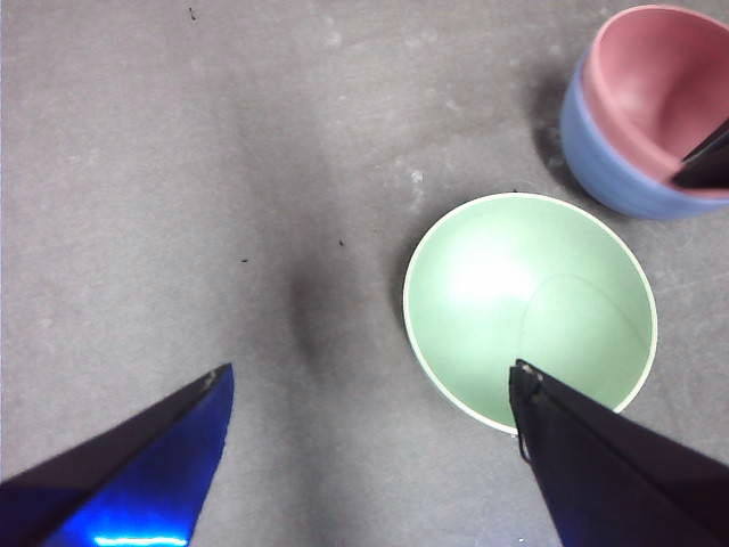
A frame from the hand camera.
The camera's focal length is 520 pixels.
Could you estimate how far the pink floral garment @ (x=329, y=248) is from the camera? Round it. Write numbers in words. not in the image
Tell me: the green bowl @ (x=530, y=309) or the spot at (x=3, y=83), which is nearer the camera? the green bowl @ (x=530, y=309)
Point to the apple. not found
